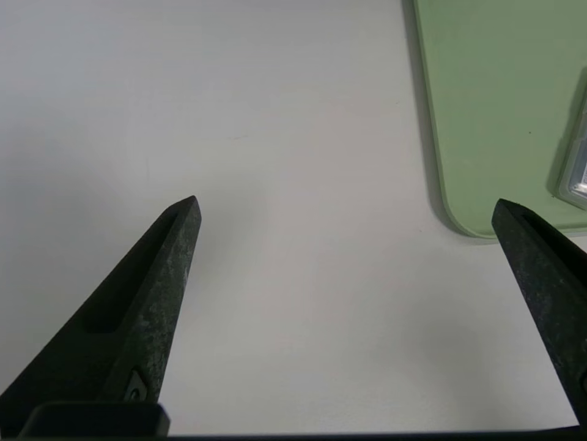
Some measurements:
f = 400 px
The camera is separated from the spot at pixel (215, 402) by 26.8 cm.
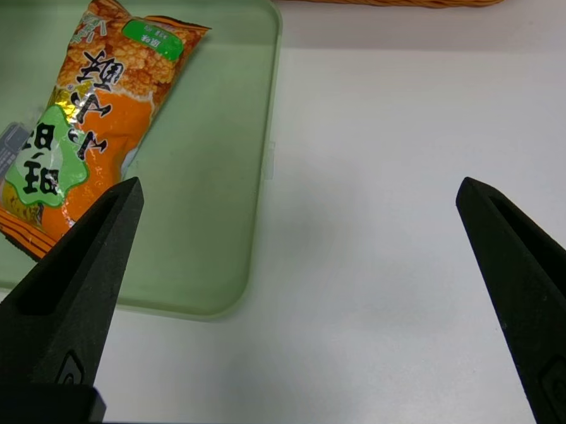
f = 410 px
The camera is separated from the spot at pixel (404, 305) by 28.8 cm.
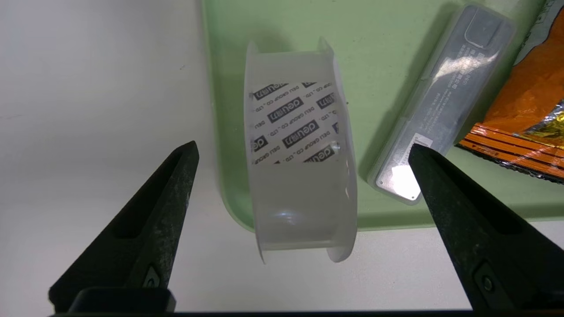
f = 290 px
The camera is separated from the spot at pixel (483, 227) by 7.8 cm.
